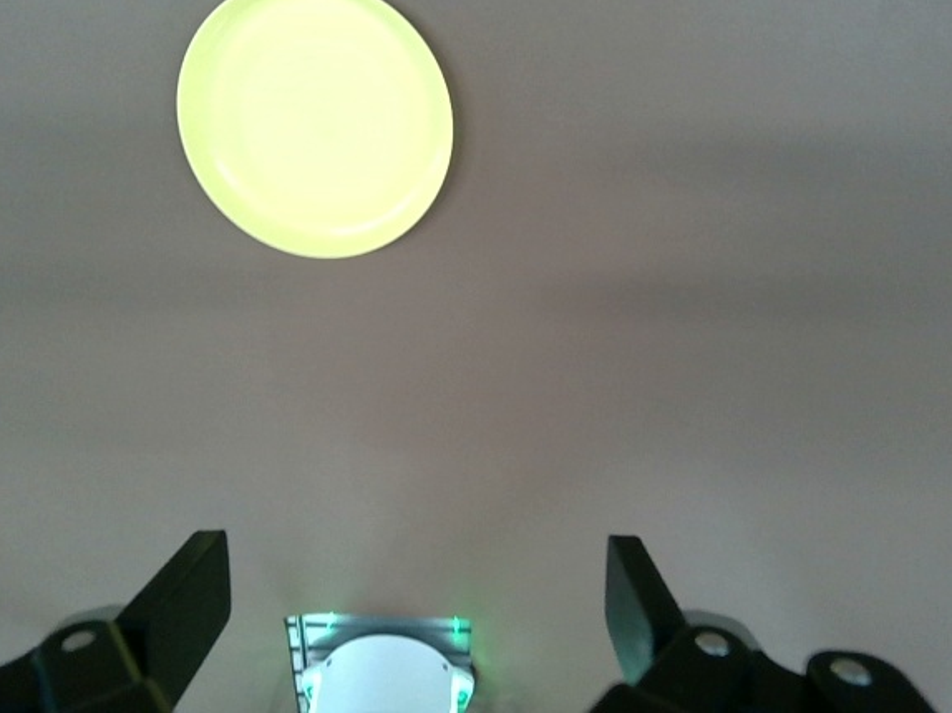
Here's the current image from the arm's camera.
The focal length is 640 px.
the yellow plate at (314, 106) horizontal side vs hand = left
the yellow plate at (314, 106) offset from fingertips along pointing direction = 0.297 m
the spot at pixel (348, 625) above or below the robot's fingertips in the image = below
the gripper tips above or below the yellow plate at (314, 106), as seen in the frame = below
